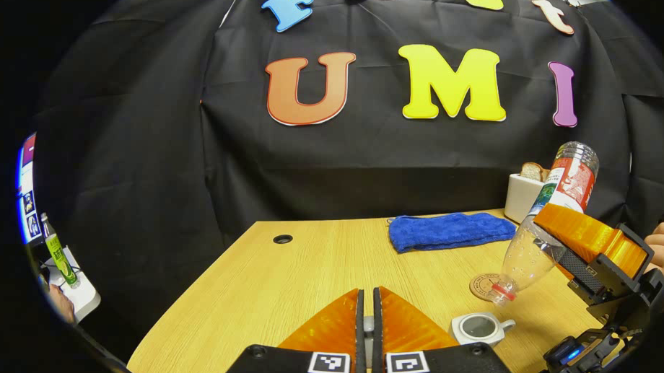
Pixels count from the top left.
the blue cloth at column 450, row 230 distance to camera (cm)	51
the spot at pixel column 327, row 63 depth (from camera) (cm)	66
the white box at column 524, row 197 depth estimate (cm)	50
